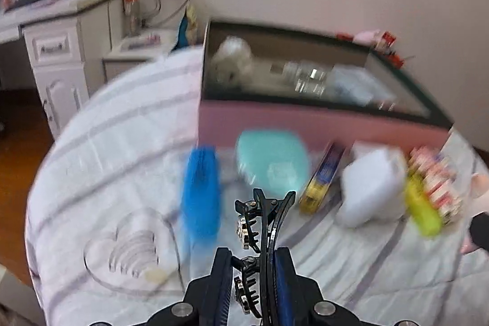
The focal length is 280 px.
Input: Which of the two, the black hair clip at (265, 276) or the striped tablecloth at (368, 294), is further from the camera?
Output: The striped tablecloth is further.
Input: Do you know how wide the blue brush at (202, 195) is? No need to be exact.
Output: Somewhere near 3 centimetres.
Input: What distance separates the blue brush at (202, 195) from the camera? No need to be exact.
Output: The depth is 18 centimetres.
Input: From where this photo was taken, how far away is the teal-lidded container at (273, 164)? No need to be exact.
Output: It's 19 centimetres away.
